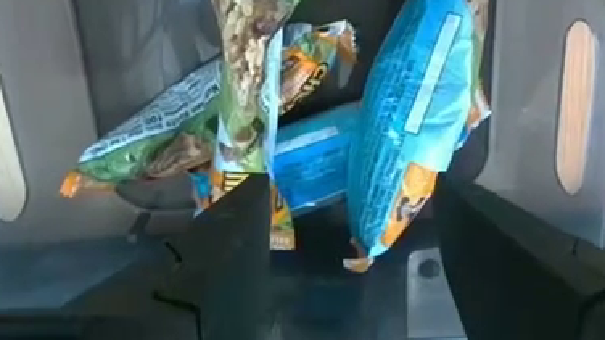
Q: If a person described the blue bar @ column 374, row 245 as being to the left of the orange-topped bar @ column 245, row 21 here, did they get it right?
A: No
Q: If the robot grabbed the blue bar @ column 374, row 245 when it meant to grab the orange-topped bar @ column 245, row 21, did it err to the left or right?
A: Right
